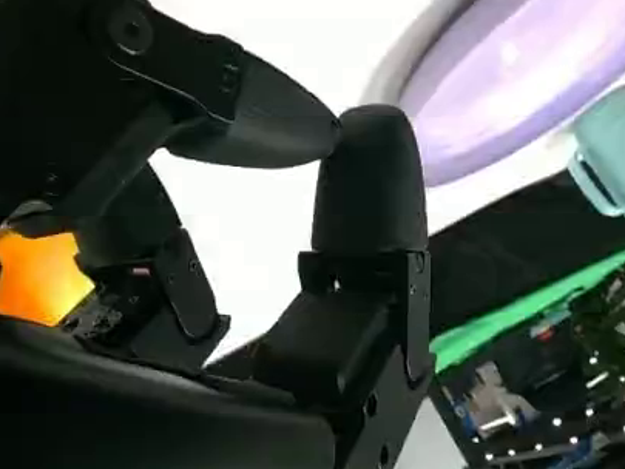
Point (479,99) appears at a camera distance of 35 cm.
The direct distance between point (479,99) and point (482,34) works out to 11 cm.
From where the picture was taken, point (236,281) is about 44 cm away.
